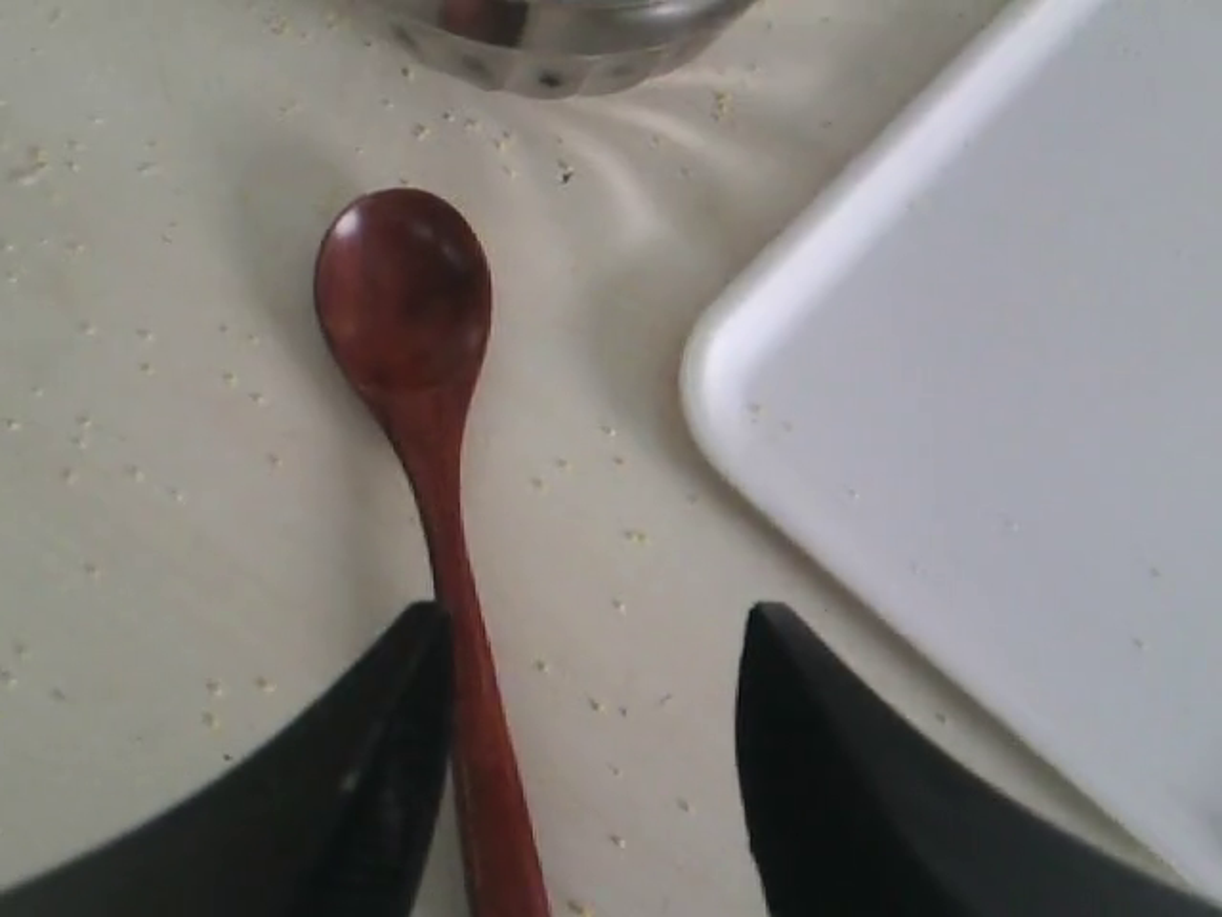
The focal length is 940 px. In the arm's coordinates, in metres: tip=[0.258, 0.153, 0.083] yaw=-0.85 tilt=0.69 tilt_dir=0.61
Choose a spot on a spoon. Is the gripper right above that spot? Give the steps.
Spoon: at (401, 272)
Where the gripper would land: (553, 700)
Offset right in the image ≈ -0.040 m
Offset up in the image ≈ 0.097 m
Image right, in the arm's axes = (cos(yaw), sin(yaw)) = (cos(-0.85), sin(-0.85)) = (0.660, -0.751)
Image up, in the arm's axes = (-sin(yaw), cos(yaw)) = (0.751, 0.660)
Move = offset right × image right + offset up × image up = -0.040 × (0.660, -0.751) + 0.097 × (0.751, 0.660) = (0.046, 0.094) m
Target = tip + move = (0.258, 0.153) + (0.046, 0.094) = (0.304, 0.247) m
Distance to move = √(0.046² + 0.094²) = 0.105 m
Lined up (within 0.02 m)? 0.105 ≥ 0.02, so no
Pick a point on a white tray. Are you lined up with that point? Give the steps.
White tray: at (957, 381)
Where the gripper would land: (553, 700)
Offset right in the image ≈ 0.105 m
Offset up in the image ≈ 0.083 m
Image right, in the arm's axes = (cos(yaw), sin(yaw)) = (cos(-0.85), sin(-0.85)) = (0.660, -0.751)
Image up, in the arm's axes = (-sin(yaw), cos(yaw)) = (0.751, 0.660)
Move = offset right × image right + offset up × image up = 0.105 × (0.660, -0.751) + 0.083 × (0.751, 0.660) = (0.132, -0.024) m
Target = tip + move = (0.258, 0.153) + (0.132, -0.024) = (0.390, 0.129) m
Distance to move = √(0.132² + (-0.024)²) = 0.134 m
Lined up (within 0.02 m)? 0.134 ≥ 0.02, so no
